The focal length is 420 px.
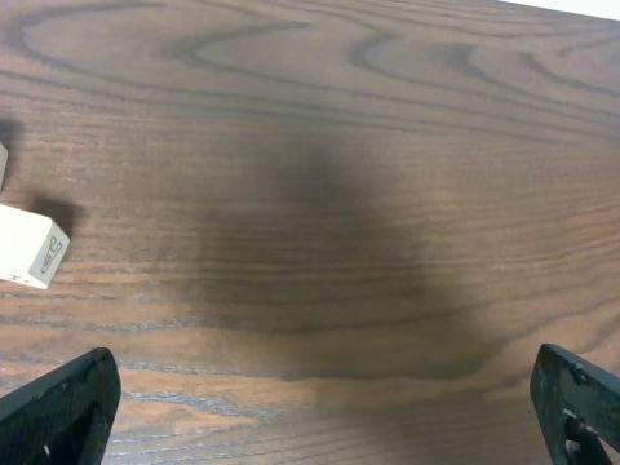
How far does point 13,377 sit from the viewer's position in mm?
208

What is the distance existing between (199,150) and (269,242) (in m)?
0.076

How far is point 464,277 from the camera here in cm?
28.4

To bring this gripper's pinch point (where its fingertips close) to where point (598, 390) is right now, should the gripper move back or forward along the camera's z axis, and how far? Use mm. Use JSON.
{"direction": "back", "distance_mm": 22}

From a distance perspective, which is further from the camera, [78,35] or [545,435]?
[78,35]

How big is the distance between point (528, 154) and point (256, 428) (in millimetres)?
290

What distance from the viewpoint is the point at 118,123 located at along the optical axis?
268 mm

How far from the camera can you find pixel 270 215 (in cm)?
26.9

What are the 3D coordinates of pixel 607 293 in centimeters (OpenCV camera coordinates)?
(22.1, 4.6, 30.5)

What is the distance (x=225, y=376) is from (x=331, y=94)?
0.210m

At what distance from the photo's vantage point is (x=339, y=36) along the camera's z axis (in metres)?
0.337

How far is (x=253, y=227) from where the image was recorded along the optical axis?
26.4cm

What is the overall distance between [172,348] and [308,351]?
7.6 cm

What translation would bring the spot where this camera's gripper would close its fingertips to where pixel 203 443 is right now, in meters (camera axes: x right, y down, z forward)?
(-0.056, 0.074, 0.121)

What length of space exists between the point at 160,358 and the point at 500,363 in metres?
0.208

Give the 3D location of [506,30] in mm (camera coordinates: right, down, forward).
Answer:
(185, -190, 387)

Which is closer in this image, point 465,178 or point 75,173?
point 75,173

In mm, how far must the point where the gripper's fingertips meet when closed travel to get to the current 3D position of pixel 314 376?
153

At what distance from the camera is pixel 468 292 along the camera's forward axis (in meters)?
0.280

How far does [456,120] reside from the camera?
333mm

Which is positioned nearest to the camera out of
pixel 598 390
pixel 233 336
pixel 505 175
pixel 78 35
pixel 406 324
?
pixel 598 390

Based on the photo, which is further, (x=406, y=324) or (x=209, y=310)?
(x=406, y=324)

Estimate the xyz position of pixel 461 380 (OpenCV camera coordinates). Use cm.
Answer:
(9.4, 9.2, 25.8)

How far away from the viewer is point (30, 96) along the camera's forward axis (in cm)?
26.1

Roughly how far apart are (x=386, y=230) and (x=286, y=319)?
0.092m

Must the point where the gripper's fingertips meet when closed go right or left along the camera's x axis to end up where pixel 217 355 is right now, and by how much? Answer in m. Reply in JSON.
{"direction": "left", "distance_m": 0.052}

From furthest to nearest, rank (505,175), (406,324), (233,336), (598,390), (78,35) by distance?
1. (505,175)
2. (78,35)
3. (406,324)
4. (233,336)
5. (598,390)
